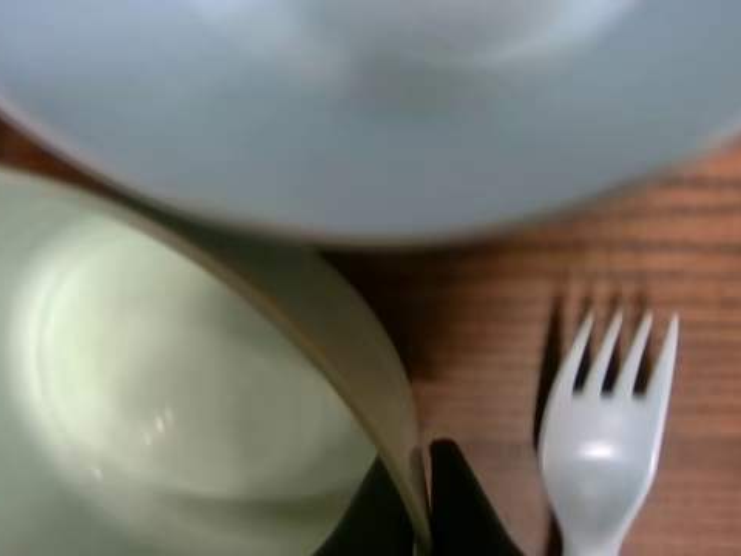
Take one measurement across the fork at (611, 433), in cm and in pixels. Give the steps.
Real span ≈ 2.4 cm
Opposite edges: (542, 421), (659, 442)
Span in the image = √((659 - 542)² + (442 - 421)²) = 119 px
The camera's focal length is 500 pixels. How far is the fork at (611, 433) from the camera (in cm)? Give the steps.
Distance = focal length × real span / span in the image = 500 × 2.4 / 119 = 10.1 cm
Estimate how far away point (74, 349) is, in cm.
11.2
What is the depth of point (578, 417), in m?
0.103
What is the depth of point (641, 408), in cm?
10.1
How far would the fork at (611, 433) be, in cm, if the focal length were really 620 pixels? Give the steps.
Distance = focal length × real span / span in the image = 620 × 2.4 / 119 = 12.5 cm
